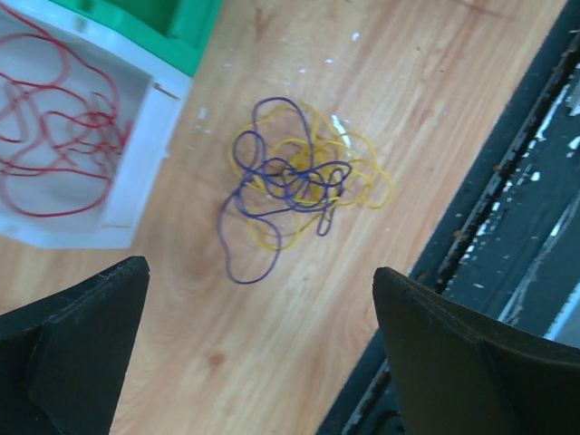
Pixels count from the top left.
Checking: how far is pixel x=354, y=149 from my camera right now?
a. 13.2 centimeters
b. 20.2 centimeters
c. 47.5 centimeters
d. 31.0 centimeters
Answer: d
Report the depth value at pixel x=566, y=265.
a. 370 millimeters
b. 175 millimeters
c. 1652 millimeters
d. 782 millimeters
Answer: a
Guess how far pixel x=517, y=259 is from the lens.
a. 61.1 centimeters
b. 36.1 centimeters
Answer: b
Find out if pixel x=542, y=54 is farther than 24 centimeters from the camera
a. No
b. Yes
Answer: b
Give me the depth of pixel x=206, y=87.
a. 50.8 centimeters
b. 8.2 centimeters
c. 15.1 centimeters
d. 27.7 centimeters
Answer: d
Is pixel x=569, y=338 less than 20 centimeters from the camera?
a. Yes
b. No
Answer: b
